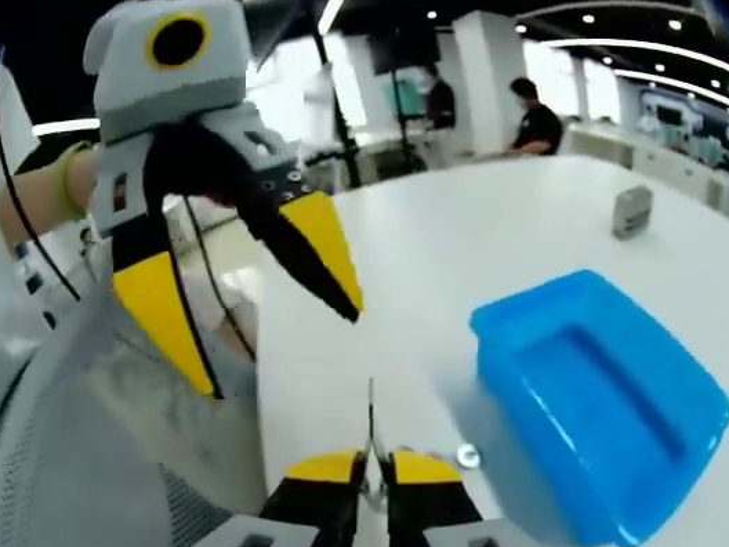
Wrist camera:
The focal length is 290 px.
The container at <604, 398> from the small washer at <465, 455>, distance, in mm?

I'd say 108 mm.

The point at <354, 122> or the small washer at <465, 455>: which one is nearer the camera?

The small washer at <465, 455> sits closer.

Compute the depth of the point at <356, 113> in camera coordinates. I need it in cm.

It's about 373.2 cm away.

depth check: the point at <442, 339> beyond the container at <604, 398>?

yes

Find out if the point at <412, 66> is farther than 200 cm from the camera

no

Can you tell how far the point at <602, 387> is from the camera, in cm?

The depth is 14.5 cm.

